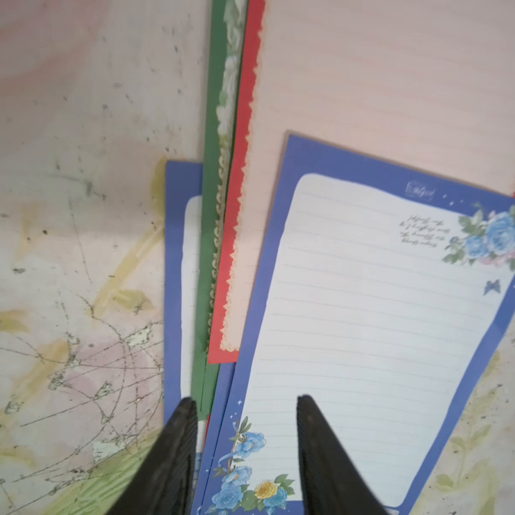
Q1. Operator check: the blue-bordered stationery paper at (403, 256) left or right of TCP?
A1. right

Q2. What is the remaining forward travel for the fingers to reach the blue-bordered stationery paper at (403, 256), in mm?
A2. 88

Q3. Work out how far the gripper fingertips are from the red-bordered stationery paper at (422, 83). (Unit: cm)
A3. 16.4

